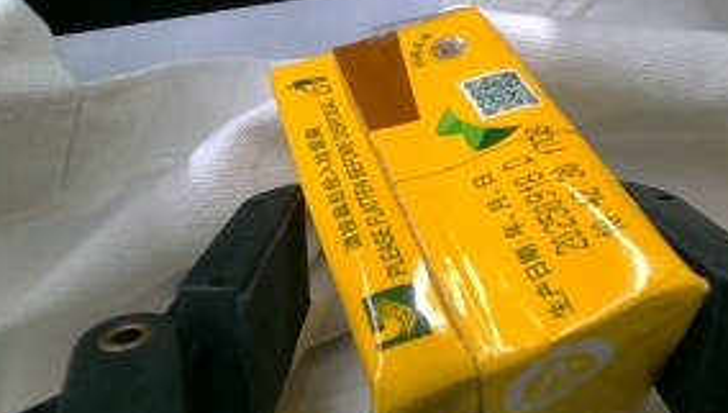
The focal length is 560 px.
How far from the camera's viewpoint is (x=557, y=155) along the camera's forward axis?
2.88 inches

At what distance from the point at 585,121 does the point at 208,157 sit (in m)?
0.090

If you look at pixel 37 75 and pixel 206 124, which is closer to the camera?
pixel 37 75

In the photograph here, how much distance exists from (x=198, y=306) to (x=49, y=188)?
67 millimetres

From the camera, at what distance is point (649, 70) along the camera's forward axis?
0.396 feet

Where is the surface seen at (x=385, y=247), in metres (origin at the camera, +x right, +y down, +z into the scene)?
(0.002, 0.004, 0.061)

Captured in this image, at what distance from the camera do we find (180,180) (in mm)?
128

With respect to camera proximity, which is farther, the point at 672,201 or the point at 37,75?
the point at 37,75

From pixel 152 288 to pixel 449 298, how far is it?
0.098m

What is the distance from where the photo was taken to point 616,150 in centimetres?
13.1

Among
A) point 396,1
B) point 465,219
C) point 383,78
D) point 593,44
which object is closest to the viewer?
point 465,219

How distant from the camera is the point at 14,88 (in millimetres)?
98

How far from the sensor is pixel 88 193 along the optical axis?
126 mm

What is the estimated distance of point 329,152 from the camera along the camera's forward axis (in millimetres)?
84

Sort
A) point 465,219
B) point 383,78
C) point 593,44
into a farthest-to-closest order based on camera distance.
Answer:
1. point 593,44
2. point 383,78
3. point 465,219

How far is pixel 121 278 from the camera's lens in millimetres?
134

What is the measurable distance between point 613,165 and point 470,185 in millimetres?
85

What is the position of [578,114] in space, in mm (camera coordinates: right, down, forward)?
(53, -23, 132)

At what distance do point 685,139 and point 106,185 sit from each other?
13.4 centimetres

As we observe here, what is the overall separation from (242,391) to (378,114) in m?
0.045

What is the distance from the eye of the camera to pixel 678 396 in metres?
0.070

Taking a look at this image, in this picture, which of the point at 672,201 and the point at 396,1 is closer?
the point at 672,201

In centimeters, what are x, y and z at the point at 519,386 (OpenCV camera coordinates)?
(1.6, 1.8, 5.6)
